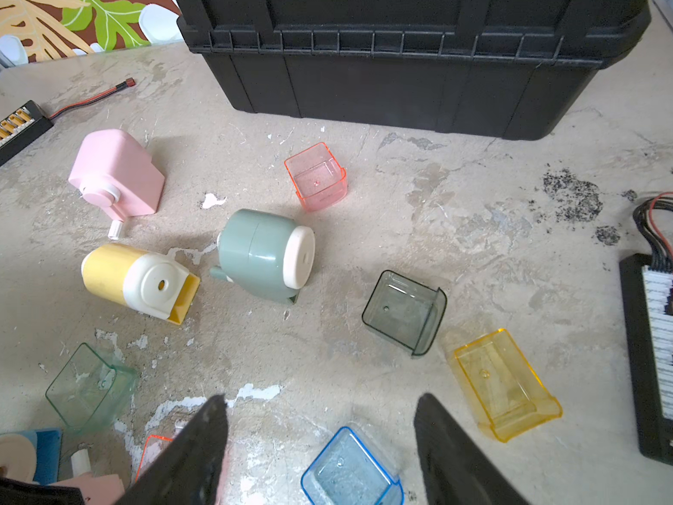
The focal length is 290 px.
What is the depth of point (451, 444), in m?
0.072
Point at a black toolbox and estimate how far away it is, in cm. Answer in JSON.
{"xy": [476, 60], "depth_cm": 24.0}
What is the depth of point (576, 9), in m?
0.200
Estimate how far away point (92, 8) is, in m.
0.533
